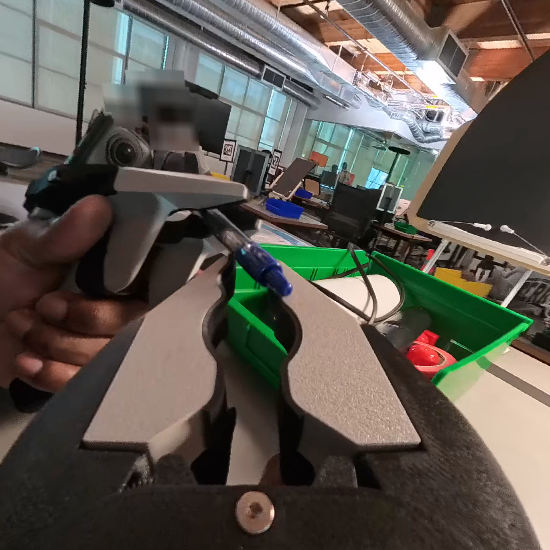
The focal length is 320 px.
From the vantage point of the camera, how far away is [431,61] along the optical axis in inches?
153.77

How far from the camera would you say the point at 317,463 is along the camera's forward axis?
7.2 centimetres

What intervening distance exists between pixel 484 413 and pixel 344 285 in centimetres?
20.6

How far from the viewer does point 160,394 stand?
70 millimetres

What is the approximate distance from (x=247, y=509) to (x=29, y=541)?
0.034 m

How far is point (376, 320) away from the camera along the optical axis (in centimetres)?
39.9

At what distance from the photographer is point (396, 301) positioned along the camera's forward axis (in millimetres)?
441

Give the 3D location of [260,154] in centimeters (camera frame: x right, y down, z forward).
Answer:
(-11.0, -85.2, 234.7)

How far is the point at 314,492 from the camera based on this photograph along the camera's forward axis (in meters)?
0.052

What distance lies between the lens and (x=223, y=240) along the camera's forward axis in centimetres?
13.6

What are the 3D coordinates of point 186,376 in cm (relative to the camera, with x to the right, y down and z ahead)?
(-2.2, 2.5, 7.6)

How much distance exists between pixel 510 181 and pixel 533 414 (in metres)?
0.395

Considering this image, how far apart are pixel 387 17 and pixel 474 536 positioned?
4.250 m

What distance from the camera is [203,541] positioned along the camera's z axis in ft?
0.147

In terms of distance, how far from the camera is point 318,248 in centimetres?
41.2

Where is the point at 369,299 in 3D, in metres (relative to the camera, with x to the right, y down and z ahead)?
(0.112, 0.031, 0.397)

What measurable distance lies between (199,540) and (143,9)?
21.040ft
